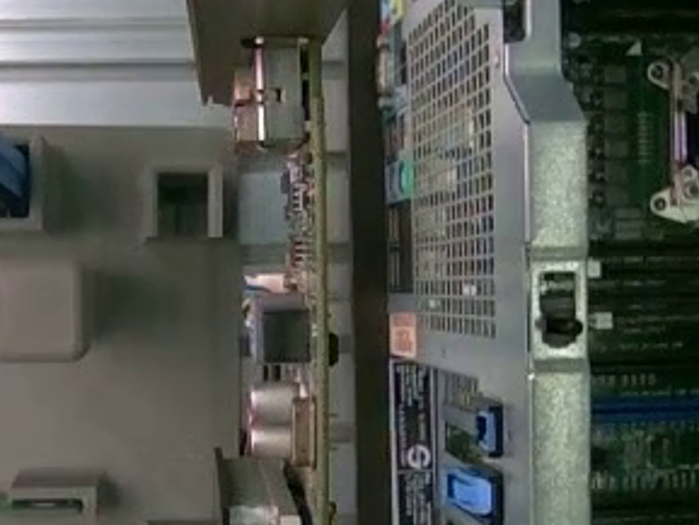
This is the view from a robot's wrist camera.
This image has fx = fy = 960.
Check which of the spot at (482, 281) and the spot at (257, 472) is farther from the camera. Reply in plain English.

Of the pair the spot at (482, 281) and the spot at (257, 472), the one farther out is the spot at (482, 281).

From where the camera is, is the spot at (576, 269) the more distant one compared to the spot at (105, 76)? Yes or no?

No.

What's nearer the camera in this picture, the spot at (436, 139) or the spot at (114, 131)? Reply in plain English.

Between the spot at (436, 139) and the spot at (114, 131), the one closer to the camera is the spot at (436, 139).

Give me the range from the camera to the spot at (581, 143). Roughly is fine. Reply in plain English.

The distance between the lens and the spot at (581, 143) is 10 inches.

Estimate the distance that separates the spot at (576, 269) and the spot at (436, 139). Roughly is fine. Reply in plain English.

Straight-line distance, the spot at (576, 269) to the spot at (436, 139): 4 inches.

